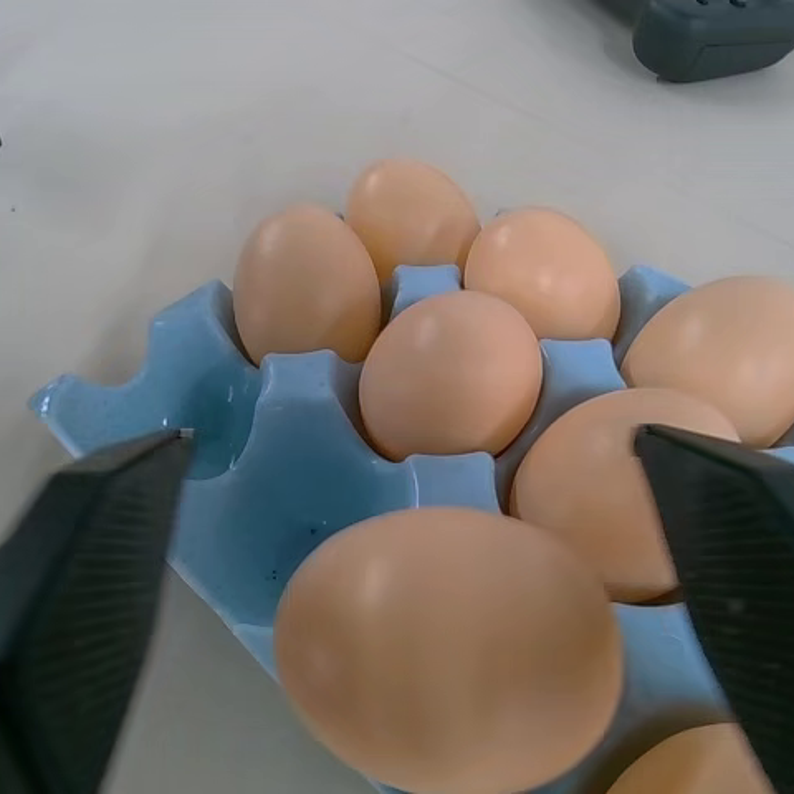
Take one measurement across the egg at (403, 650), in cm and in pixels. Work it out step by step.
Real size ≈ 4.9 cm
Edges: (275, 650), (621, 650)
Apparent size = 621 − 275 = 346 px
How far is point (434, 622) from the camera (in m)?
0.087
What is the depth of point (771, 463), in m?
0.075
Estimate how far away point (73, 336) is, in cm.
19.2
